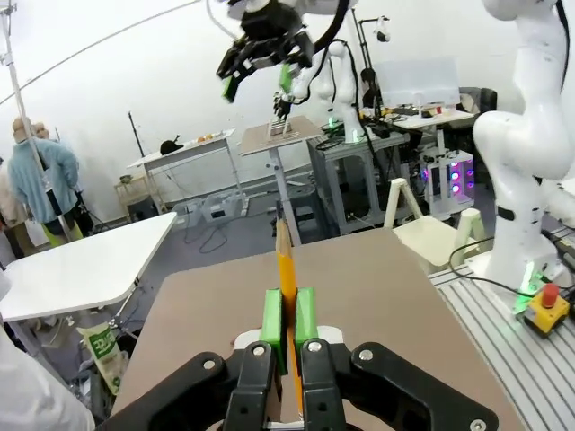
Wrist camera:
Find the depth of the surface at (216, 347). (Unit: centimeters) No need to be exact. 55cm
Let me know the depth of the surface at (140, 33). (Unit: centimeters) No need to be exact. 332cm
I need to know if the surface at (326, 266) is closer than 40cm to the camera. nope
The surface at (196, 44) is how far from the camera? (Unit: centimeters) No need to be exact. 345cm
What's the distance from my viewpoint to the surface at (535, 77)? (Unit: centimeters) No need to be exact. 45cm
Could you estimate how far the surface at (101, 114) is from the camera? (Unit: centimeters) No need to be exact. 366cm
